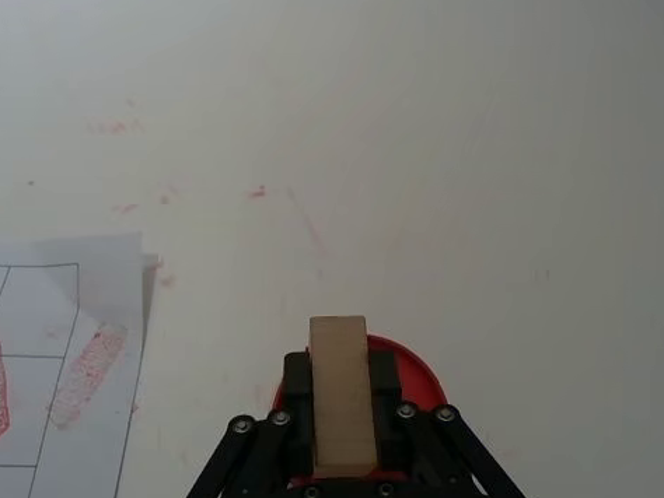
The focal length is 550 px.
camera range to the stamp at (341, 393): 15.8 centimetres.
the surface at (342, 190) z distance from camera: 27.0 centimetres.
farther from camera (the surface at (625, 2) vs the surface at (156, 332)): The surface at (625, 2).
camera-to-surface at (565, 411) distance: 22.4 centimetres.
